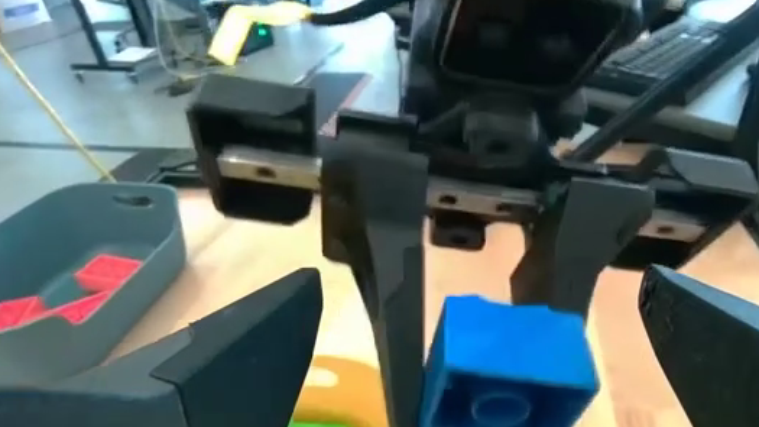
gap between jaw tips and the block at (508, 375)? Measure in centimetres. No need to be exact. 2 centimeters
